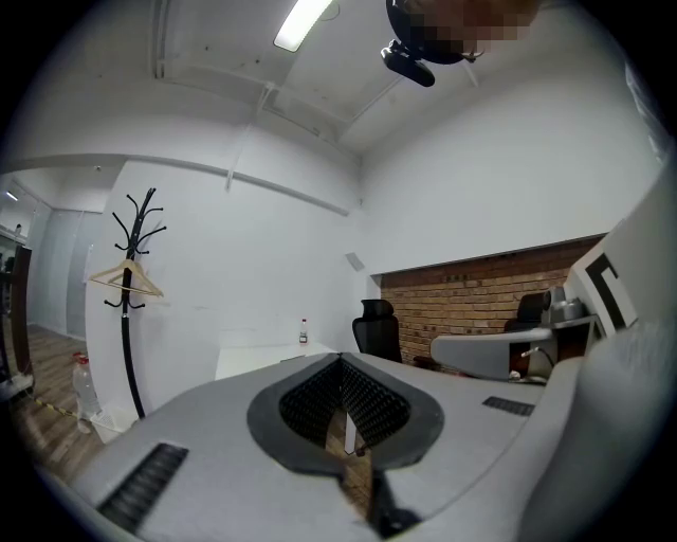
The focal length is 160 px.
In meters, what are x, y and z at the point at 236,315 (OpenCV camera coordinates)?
(-0.784, 0.347, 1.071)

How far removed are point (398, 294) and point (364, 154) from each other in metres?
2.078

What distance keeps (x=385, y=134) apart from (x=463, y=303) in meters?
2.225

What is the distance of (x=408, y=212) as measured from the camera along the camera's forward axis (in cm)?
141.1

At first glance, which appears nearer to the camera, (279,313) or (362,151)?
(279,313)

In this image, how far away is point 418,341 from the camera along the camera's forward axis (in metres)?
1.317

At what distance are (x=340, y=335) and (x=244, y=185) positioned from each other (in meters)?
1.717

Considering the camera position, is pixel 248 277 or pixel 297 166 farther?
pixel 297 166

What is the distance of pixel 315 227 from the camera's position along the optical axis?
1610 millimetres

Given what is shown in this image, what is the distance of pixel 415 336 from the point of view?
4.443 feet

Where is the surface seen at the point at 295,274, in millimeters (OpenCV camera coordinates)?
(-394, 37, 1410)

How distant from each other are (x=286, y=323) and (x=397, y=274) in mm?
1196

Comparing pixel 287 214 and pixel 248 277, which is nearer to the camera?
pixel 248 277

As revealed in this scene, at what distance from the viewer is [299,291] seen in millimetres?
1409

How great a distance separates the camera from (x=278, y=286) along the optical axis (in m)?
1.305

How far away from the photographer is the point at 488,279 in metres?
0.939

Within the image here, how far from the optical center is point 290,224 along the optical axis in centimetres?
144.6
